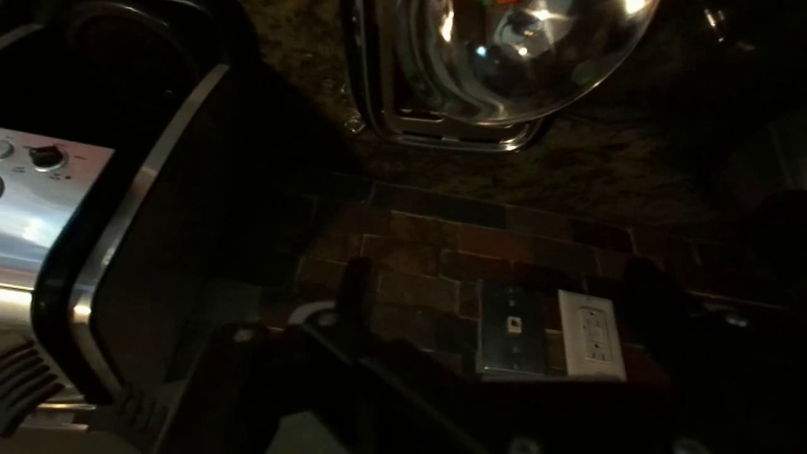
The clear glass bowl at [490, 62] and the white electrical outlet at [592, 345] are 17 inches apart.
